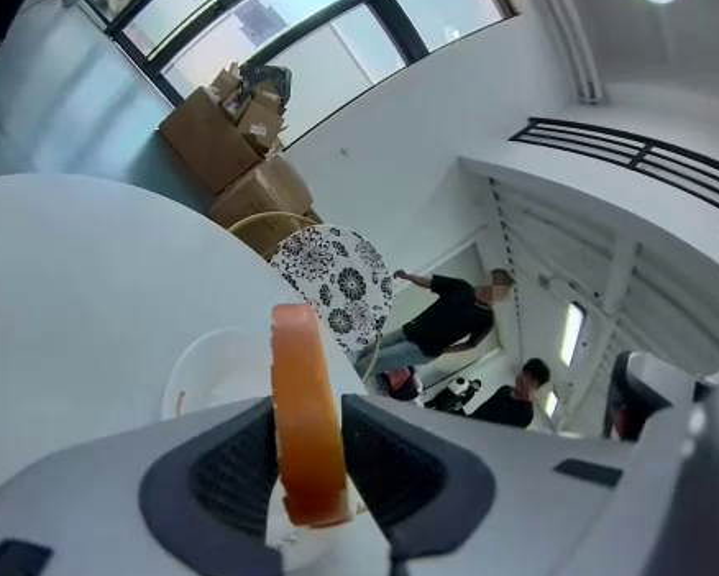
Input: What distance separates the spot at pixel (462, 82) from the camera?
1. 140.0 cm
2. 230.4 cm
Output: 2. 230.4 cm
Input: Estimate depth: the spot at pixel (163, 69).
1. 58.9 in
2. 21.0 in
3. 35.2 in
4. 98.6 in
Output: 1. 58.9 in
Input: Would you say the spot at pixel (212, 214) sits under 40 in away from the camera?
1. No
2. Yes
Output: 1. No
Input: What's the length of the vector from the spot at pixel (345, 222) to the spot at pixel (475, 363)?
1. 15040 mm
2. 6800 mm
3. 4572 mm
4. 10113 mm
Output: 3. 4572 mm
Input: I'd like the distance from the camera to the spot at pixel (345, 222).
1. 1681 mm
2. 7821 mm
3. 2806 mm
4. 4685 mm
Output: 3. 2806 mm
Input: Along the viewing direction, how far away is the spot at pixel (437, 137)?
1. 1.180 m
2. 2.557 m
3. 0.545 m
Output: 2. 2.557 m
